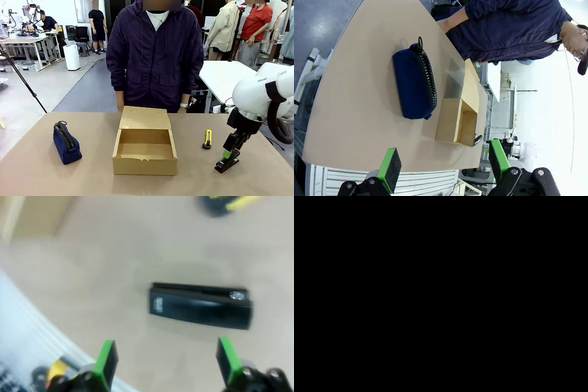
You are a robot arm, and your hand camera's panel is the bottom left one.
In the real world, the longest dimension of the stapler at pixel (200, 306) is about 0.11m.
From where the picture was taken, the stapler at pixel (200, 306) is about 0.19m away.
